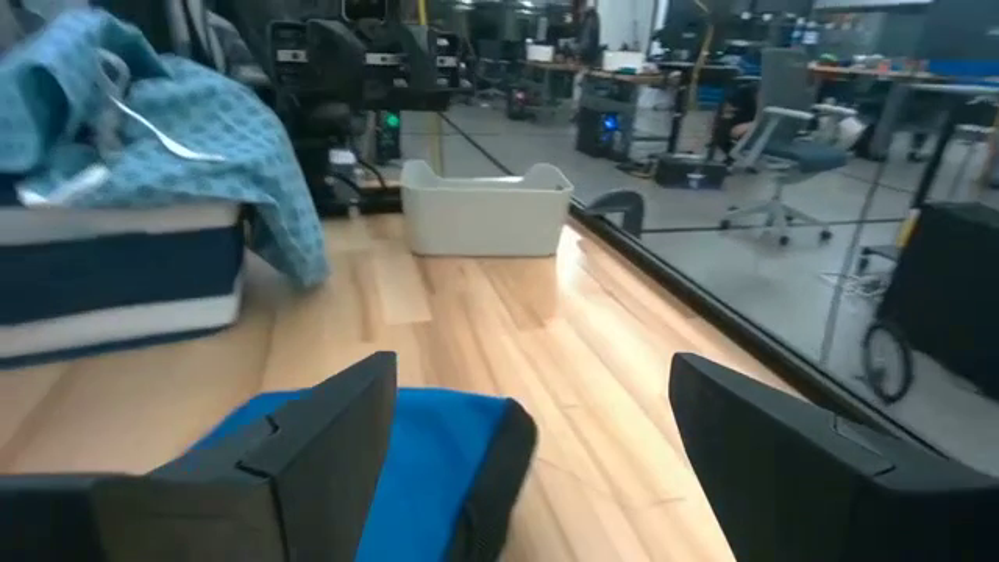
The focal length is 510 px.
- What is the lateral distance, with direction, from the gripper tips to the blue cloth near [203, 108]? Tell me briefly.
- Approximately 22.9cm to the left.
- If the gripper moves 40cm in the direction it points, is it still short of the blue cloth near [203, 108], or not? (yes/no)
- no
- What's the vertical misalignment between the gripper heading and the blue cloth near [203, 108], seen in the wrist cam? Tell me briefly.
- Target offset 4.8cm up.
